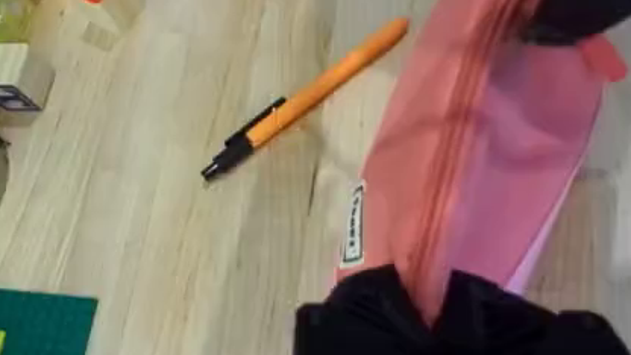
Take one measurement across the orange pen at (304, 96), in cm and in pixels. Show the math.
True size ≈ 14.4 cm
Edges: (202, 173), (408, 20)
Size in the image = √((408 - 202)² + (173 - 20)²) = 257 px
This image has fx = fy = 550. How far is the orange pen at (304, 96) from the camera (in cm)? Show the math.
Distance from the camera = focal length · true size / size in the image = 550 · 14.4 / 257 = 30.8 cm
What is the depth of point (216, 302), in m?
0.288
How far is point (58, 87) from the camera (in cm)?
36.0
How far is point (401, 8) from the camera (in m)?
0.322
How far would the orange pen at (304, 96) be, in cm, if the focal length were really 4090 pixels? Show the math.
Distance from the camera = focal length · true size / size in the image = 4090 · 14.4 / 257 = 229.2 cm
